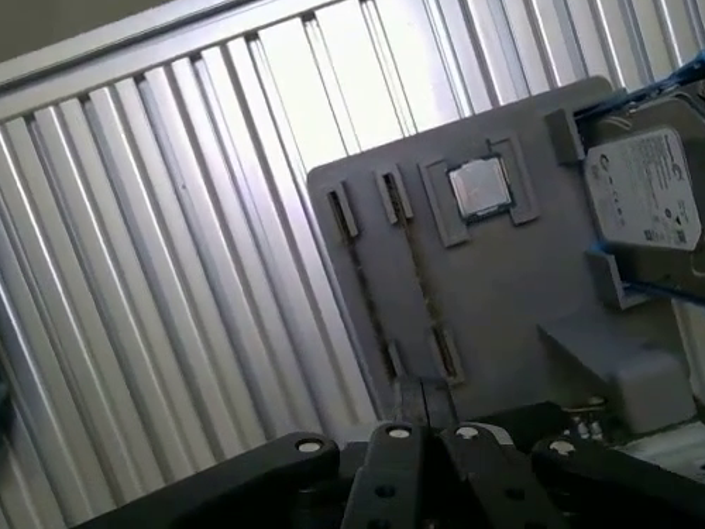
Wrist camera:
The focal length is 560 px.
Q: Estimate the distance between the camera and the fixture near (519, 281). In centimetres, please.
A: 36.1 cm
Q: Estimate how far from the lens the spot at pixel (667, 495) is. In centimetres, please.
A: 9.7 cm
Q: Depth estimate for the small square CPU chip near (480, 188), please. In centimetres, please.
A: 34.4 cm
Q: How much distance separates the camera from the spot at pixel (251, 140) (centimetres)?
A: 36.9 cm
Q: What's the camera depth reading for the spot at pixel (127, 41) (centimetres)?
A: 36.4 cm
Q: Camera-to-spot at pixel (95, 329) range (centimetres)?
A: 39.0 cm
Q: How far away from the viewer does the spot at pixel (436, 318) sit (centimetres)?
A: 36.6 cm
